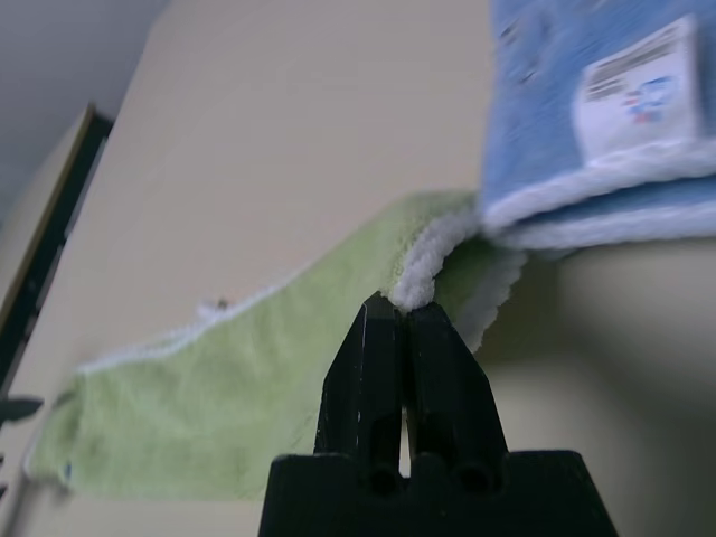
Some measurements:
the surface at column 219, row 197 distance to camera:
435 millimetres
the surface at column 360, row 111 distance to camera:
319 millimetres
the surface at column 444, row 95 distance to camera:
261 millimetres
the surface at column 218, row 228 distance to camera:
407 millimetres
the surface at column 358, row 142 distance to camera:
303 millimetres
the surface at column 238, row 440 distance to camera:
237 millimetres
